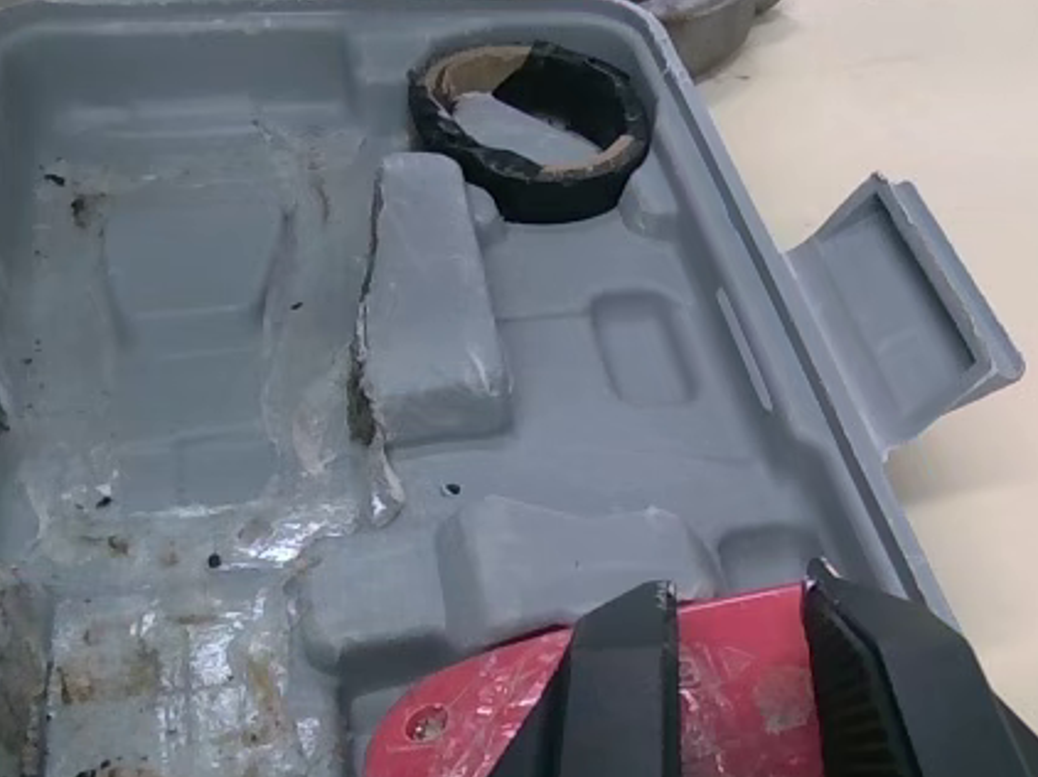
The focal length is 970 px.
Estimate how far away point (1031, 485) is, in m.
0.154
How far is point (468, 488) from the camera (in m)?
0.131
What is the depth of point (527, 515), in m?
0.121
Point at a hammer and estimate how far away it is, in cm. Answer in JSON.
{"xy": [704, 1], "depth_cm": 20.7}
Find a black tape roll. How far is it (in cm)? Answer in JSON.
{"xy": [562, 87], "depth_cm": 18.5}
